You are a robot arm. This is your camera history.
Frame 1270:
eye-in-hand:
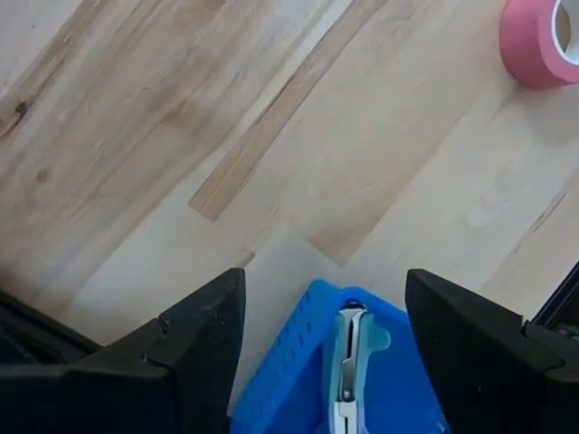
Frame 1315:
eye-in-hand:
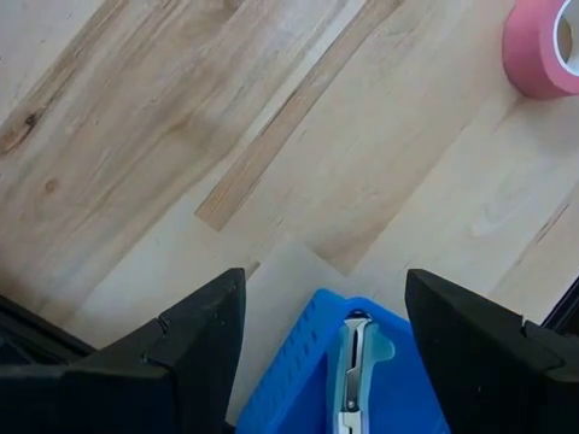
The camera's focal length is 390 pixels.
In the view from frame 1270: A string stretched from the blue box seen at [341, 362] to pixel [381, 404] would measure 68 millimeters.
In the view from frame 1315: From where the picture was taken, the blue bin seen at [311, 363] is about 168 millimeters away.
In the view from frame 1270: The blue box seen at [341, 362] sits 199 millimeters from the camera.
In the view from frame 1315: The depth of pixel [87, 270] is 187 millimeters.
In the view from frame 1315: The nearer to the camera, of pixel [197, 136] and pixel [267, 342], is pixel [197, 136].
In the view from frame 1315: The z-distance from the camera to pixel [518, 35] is 214 millimeters.
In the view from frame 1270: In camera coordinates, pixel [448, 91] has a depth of 222 millimeters.
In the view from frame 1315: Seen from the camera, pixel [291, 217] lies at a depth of 211 millimeters.
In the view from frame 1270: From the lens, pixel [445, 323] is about 82 millimeters away.
